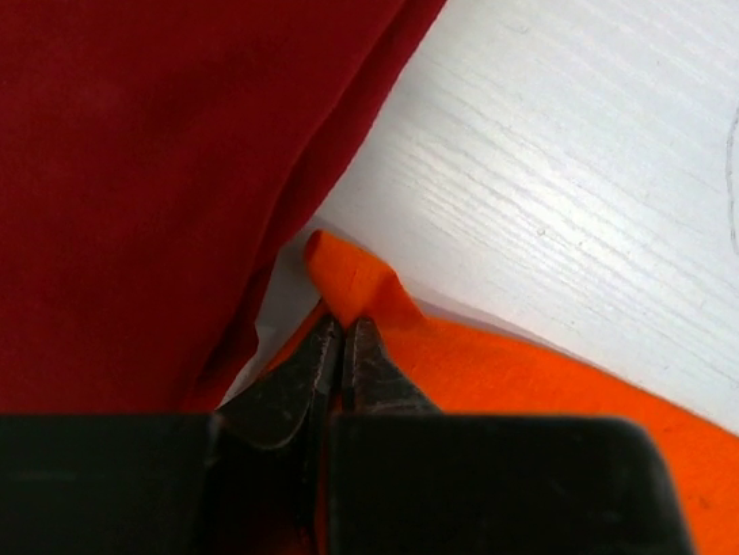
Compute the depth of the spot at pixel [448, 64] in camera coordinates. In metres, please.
It's roughly 0.133 metres from the lens.
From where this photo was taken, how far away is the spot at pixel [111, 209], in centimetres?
11.1 centimetres from the camera.
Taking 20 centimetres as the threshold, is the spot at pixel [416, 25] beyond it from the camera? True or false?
False.
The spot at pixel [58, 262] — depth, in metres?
Around 0.115 metres.
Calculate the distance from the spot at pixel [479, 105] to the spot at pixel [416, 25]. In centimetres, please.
I'd say 3.1 centimetres.
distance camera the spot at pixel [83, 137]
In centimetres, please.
Maybe 10.8 centimetres.
